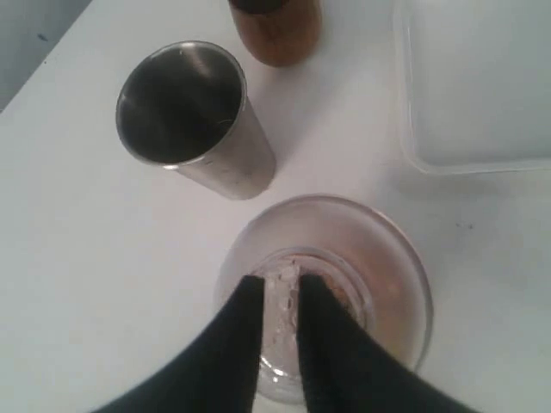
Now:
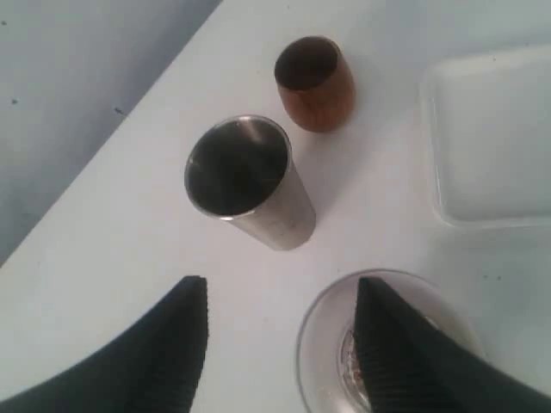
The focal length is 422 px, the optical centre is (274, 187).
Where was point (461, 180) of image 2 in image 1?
[435, 120]
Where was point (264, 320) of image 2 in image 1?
[219, 277]
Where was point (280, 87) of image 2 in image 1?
[233, 9]
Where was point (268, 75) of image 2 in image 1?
out of view
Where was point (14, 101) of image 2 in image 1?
out of view
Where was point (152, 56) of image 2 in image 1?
out of view
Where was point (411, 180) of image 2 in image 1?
[381, 120]
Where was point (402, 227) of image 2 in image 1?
[370, 173]
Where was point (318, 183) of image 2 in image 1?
[277, 124]
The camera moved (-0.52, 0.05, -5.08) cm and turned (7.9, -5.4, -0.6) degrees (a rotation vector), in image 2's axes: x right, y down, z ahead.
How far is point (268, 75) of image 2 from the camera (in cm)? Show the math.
In image 1: out of view, so can't triangulate
Depth ≈ 54.0 cm
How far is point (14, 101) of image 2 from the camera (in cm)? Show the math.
In image 1: out of view, so can't triangulate
Depth ≈ 51.3 cm
